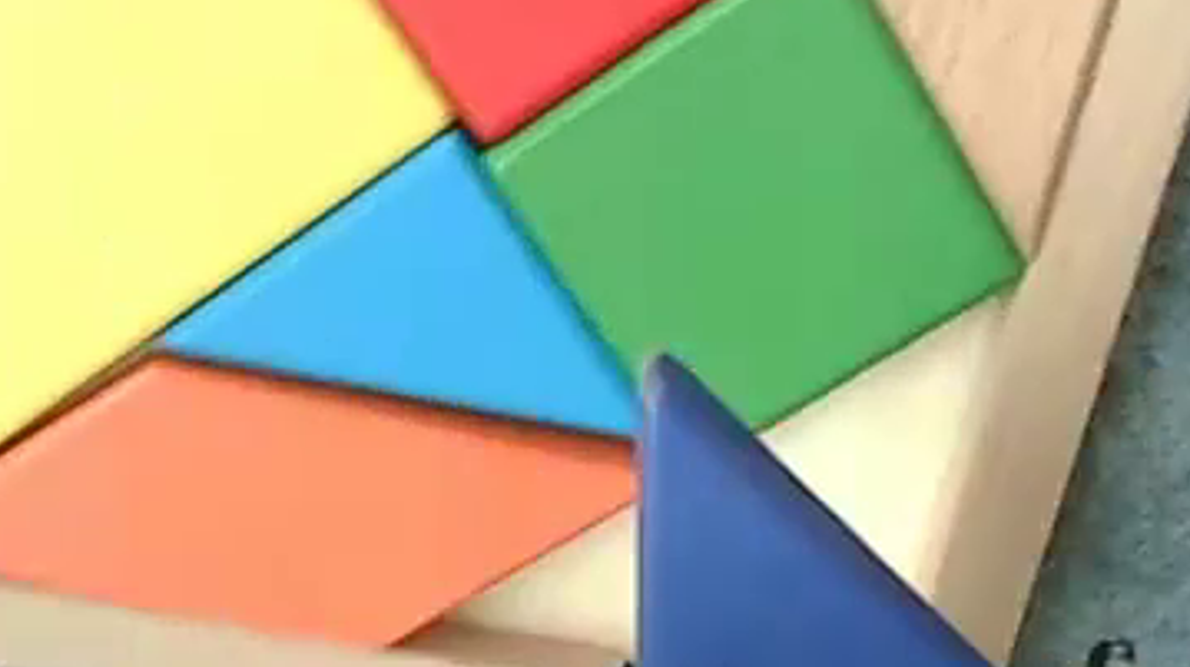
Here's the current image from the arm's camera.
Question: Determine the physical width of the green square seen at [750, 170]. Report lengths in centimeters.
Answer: About 3.6 centimeters.

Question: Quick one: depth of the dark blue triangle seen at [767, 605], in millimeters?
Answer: About 114 millimeters.

